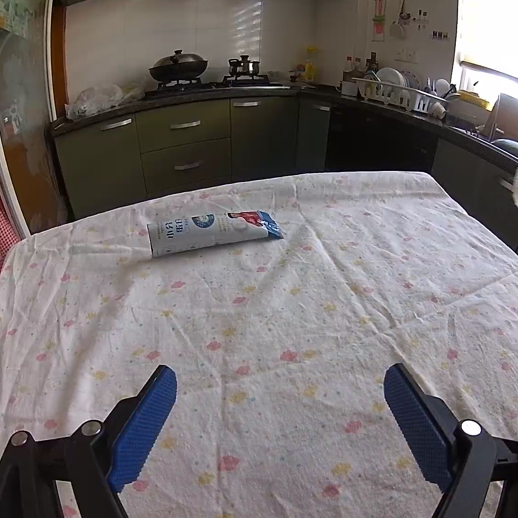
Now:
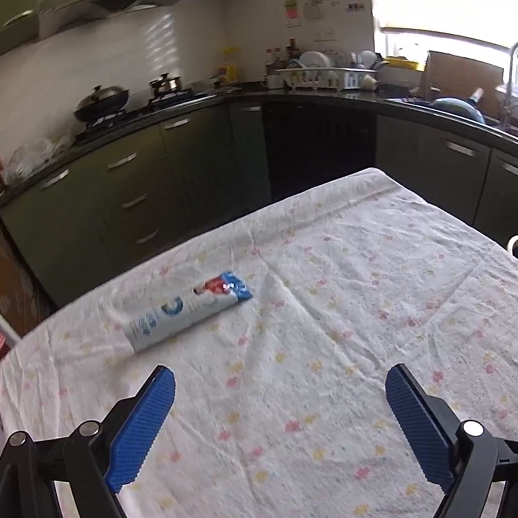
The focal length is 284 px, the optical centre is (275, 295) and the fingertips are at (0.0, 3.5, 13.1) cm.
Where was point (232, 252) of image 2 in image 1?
[274, 198]
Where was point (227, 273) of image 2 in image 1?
[263, 213]
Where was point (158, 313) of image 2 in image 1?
[188, 221]
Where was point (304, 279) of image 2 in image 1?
[337, 236]
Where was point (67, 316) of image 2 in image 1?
[97, 217]
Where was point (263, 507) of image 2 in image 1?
[229, 433]
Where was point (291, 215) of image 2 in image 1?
[338, 185]
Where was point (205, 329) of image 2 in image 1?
[228, 252]
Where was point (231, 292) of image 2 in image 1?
[263, 226]
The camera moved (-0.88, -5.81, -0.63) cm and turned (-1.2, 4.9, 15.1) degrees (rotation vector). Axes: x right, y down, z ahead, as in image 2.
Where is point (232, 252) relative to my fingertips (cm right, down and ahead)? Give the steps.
In image 1: (274, 198)
Lens distortion: small
Corrected for the turn = (274, 198) rotated by (1.2, -4.9, -15.1) degrees = (223, 197)
Shift in y = 197 - 252 = -55 px
Pixels from centre = 197 - 295 = -98 px
Depth = (focal length · move down - pixels from centre · move ahead) / shift = (284 · (-5.81) - (-98) · (-0.63)) / (-55) = (-1650.04 - 61.74) / (-55) = -1711.78 / (-55) = 31.1 cm
Right of the camera = (x - centre x) · depth / focal length = (232 - 275) · 31.1 / 284 = -4.7 cm
Down from the camera = (y - centre y) · depth / focal length = (252 - 295) · 31.1 / 284 = -4.7 cm
From the fingertips = (right, down, depth) - fingertips = (-4.7, -4.7, 31.1) - (0.0, 3.5, 13.1) = (-4.7, -8.2, 18.0) cm
Between the fingers? no
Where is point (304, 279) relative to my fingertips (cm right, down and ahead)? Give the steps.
In image 1: (337, 236)
Lens distortion: small
Corrected for the turn = (337, 236) rotated by (1.2, -4.9, -15.1) degrees = (294, 220)
Shift in y = 220 - 279 = -59 px
Pixels from centre = 220 - 295 = -75 px
Depth = (focal length · move down - pixels from centre · move ahead) / shift = (284 · (-5.81) - (-75) · (-0.63)) / (-59) = (-1650.04 - 47.25) / (-59) = -1697.29 / (-59) = 28.8 cm
Right of the camera = (x - centre x) · depth / focal length = (304 - 275) · 28.8 / 284 = 2.9 cm
Down from the camera = (y - centre y) · depth / focal length = (279 - 295) · 28.8 / 284 = -1.6 cm
From the fingertips = (right, down, depth) - fingertips = (2.9, -1.6, 28.8) - (0.0, 3.5, 13.1) = (2.9, -5.1, 15.7) cm
Between the fingers? no
